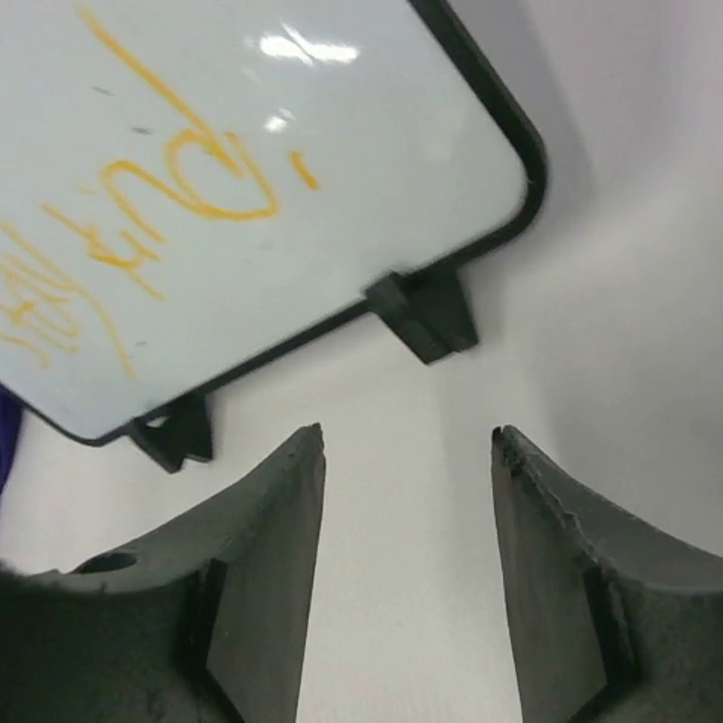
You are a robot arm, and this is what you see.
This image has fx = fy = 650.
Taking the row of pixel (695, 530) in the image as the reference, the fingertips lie above it.
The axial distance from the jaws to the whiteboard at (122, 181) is 3.3 inches.
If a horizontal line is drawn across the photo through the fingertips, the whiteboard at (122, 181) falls above it.
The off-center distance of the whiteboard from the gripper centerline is 3.4 inches left.
